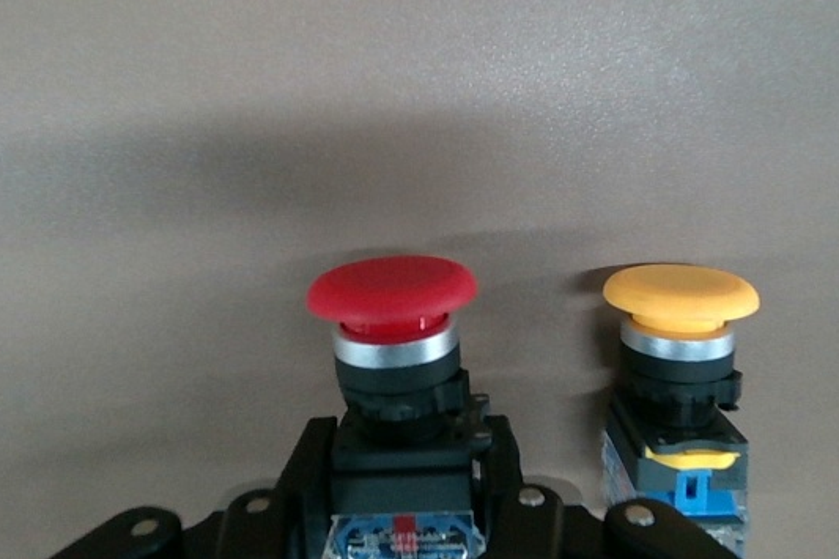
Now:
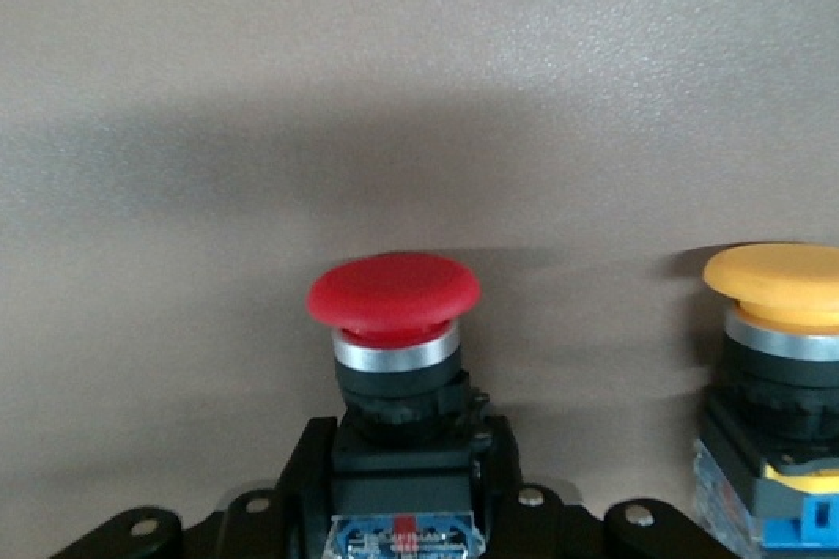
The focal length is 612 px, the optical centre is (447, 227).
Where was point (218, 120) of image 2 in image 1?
[195, 150]
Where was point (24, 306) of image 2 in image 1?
[15, 309]
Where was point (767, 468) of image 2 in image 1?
[646, 449]
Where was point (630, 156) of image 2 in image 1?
[547, 189]
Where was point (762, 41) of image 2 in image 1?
[655, 97]
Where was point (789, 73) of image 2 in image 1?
[677, 123]
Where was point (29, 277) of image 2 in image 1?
[20, 284]
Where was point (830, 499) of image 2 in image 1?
[697, 475]
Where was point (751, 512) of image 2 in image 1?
[635, 487]
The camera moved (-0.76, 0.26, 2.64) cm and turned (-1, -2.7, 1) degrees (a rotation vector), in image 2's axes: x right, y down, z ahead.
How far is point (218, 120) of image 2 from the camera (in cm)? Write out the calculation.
Same point in image 1: (195, 150)
Lens distortion: small
With the camera's turn undone = (195, 150) rotated by (1, 2.7, -1) degrees = (226, 145)
Parallax in y = 145 - 120 = 25 px
Pixels from centre = 145 - 227 = -82 px
Depth = (focal length × move down - pixels from centre × move ahead) / parallax = (612 × 0.26 - (-82) × 2.64) / 25 = (159.12 - (-216.48)) / 25 = 375.6 / 25 = 15.0 cm
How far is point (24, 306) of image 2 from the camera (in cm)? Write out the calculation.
Same point in image 1: (15, 309)
Lens distortion: small
With the camera's turn undone = (15, 309) rotated by (1, 2.7, -1) degrees = (59, 303)
Parallax in x = 59 - 24 = 35 px
Pixels from centre = 59 - 447 = -388 px
Depth = (focal length × move right - pixels from centre × move ahead) / parallax = (612 × (-0.76) - (-388) × 2.64) / 35 = (-465.12 - (-1024.32)) / 35 = 559.2 / 35 = 16.0 cm
